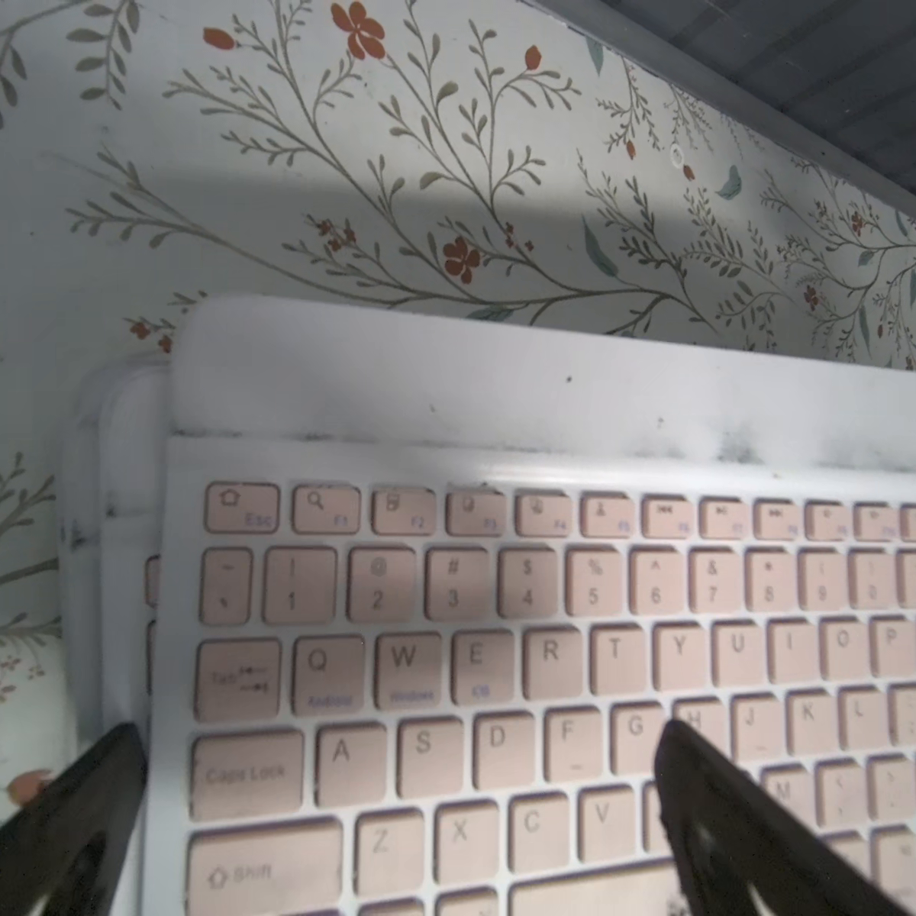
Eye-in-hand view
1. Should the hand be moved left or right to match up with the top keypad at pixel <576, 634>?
Right, I think.
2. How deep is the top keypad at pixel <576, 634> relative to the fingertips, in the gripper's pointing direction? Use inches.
That'd be 0.9 inches.
